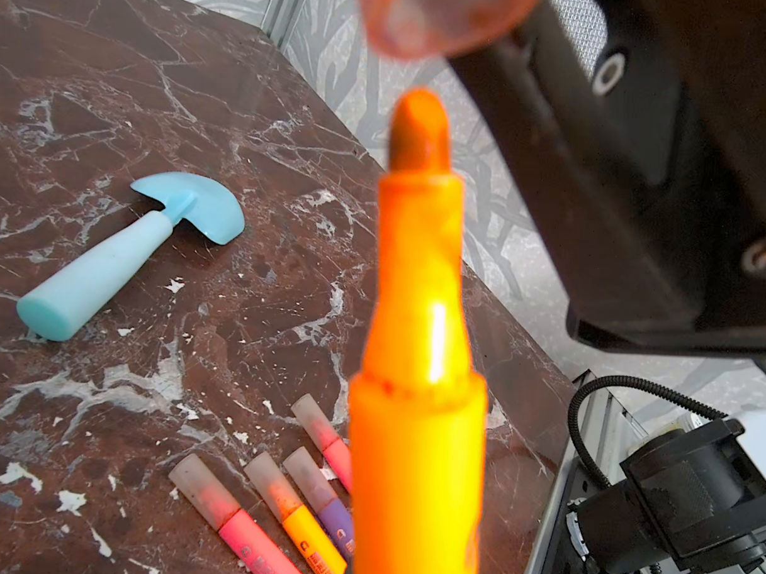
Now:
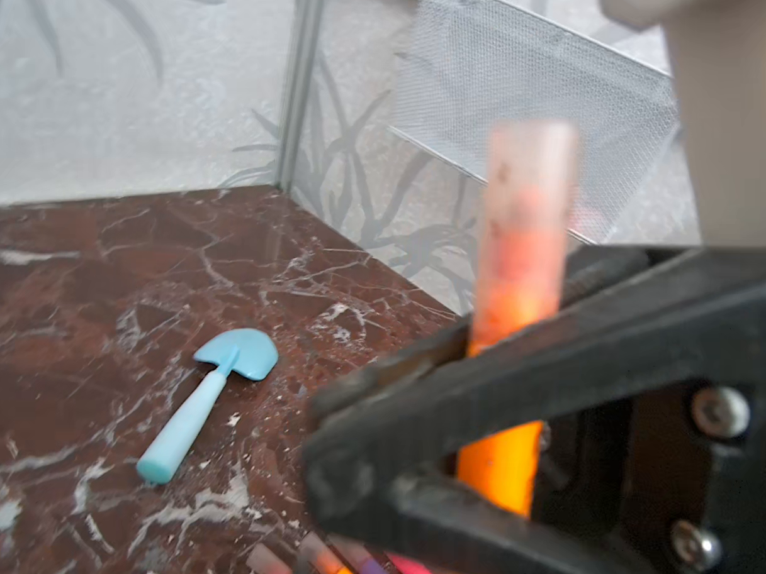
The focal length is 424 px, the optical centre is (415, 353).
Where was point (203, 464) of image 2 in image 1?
[123, 331]
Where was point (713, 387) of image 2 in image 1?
moved
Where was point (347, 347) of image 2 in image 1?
[331, 243]
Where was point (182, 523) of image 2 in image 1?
[79, 403]
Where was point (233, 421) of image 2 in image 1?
[175, 287]
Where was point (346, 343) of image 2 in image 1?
[330, 238]
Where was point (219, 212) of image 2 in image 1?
[191, 30]
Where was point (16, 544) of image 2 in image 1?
out of view
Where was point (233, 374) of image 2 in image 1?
[184, 225]
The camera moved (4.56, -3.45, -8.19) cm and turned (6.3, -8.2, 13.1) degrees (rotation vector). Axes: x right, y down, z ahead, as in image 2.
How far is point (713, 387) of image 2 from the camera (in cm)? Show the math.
Match in image 1: it moved, so can't triangulate
Depth ~ 6.3 cm
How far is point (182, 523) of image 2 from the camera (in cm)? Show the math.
Match in image 1: (79, 403)
Lens distortion: small, but non-square pixels can throw off triangulation
Depth ~ 30.8 cm
